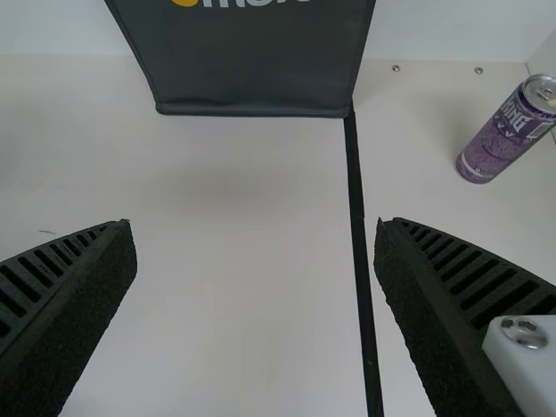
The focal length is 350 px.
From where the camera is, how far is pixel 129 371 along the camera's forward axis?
39.0cm

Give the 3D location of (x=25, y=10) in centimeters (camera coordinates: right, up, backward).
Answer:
(-37.9, 29.8, -52.1)

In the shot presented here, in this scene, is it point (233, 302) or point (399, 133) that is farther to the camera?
point (399, 133)

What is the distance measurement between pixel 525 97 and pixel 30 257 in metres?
0.445

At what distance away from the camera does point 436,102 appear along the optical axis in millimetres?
553

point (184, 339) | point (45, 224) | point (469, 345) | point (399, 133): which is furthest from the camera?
point (399, 133)

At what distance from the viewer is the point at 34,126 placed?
52.9 cm

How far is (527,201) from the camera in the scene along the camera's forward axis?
1.579ft

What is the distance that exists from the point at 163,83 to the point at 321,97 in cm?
22.6

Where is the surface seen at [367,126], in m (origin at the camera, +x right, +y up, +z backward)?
(0.136, 0.124, -0.531)

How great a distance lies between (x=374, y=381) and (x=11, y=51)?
0.750 meters

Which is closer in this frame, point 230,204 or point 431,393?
point 431,393

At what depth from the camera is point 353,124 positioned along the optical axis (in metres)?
0.533

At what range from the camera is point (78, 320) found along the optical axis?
80mm

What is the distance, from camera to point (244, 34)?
1.340 ft

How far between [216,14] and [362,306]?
0.373 metres

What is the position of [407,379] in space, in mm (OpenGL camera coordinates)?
(145, -190, -387)

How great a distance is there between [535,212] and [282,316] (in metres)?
0.374

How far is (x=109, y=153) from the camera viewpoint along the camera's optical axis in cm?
50.9

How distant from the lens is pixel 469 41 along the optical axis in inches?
21.91

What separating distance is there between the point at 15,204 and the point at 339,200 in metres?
0.441

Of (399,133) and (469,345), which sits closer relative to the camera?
(469,345)

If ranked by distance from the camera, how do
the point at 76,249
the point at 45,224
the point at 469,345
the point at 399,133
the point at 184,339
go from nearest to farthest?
the point at 469,345
the point at 76,249
the point at 184,339
the point at 45,224
the point at 399,133
